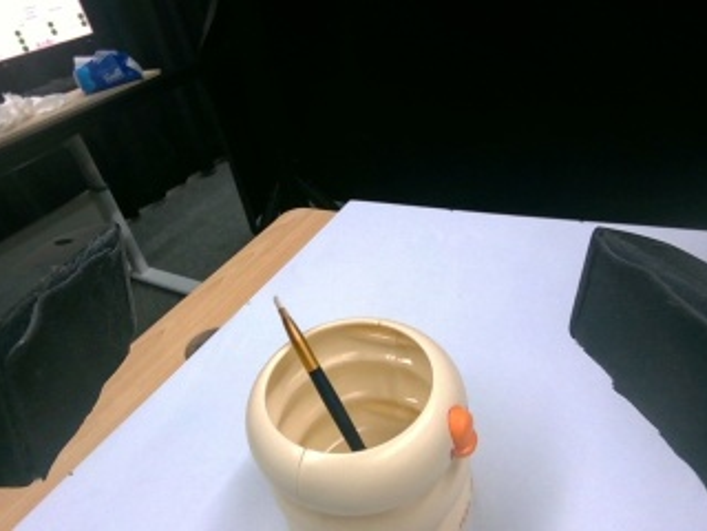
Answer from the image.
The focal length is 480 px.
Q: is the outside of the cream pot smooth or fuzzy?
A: smooth, slightly glossy
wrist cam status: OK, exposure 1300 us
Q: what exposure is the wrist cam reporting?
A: The wrist cam reports an exposure of 1300 us.
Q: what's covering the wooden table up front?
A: a plain white sheet or board
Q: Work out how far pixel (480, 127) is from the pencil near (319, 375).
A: About 829 mm
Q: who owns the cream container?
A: can't tell from the photo
